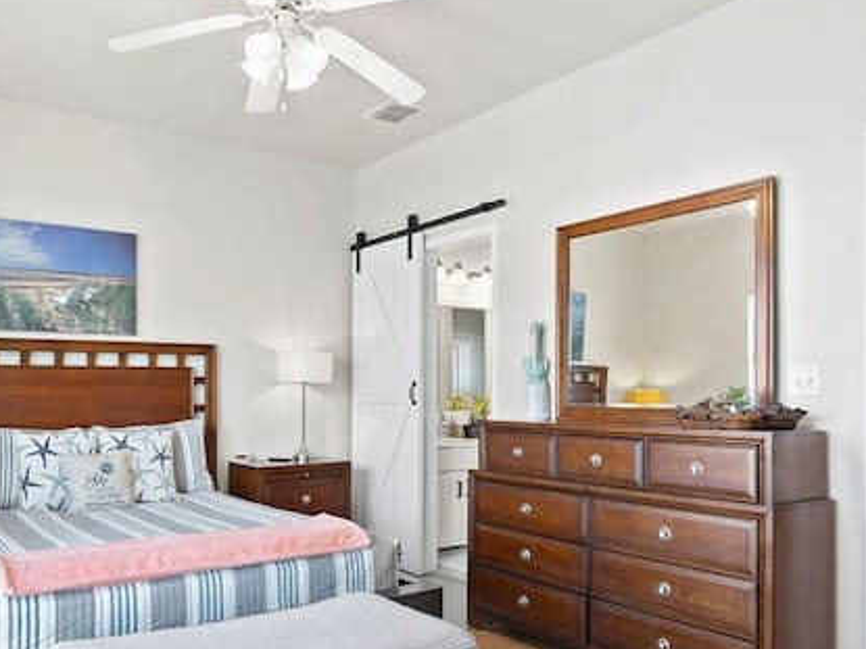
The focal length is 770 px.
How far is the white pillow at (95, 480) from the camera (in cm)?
376.4
